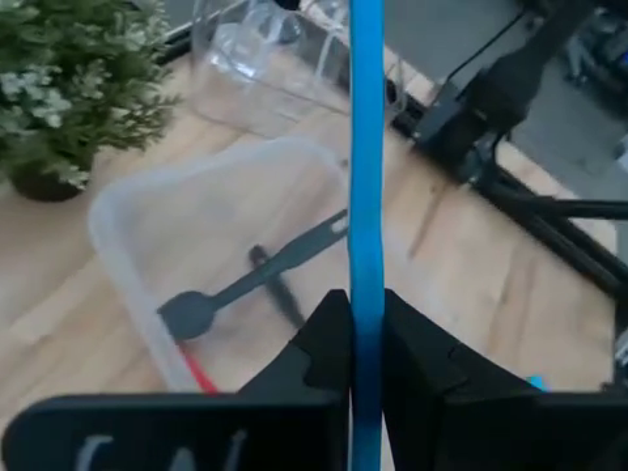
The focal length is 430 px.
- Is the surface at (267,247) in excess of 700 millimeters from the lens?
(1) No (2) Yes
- 1
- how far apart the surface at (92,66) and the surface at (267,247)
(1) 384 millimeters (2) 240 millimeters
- 2
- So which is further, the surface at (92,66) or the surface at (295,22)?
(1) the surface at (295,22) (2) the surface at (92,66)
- 1
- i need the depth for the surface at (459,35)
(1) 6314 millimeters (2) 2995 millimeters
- 2
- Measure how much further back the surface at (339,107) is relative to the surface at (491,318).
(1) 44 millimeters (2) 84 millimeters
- 2
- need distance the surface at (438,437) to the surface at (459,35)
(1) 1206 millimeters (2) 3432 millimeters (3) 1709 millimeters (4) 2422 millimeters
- 2
